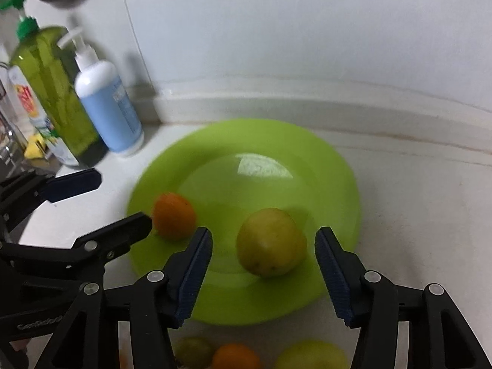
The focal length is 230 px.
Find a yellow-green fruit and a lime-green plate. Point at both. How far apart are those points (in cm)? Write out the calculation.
Yellow-green fruit: at (270, 242), depth ~ 14.3 cm
Lime-green plate: at (309, 155), depth ~ 23.5 cm
Offset in the image plane ~ 7.4 cm
Depth offset = 23.5 - 14.3 = 9.2 cm
Total distance = sqrt(offset in the image plane**2 + depth offset**2) = sqrt(7.4**2 + 9.2**2) = 11.8 cm
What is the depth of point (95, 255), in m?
0.083
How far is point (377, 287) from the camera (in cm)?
6.5
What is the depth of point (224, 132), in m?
0.268
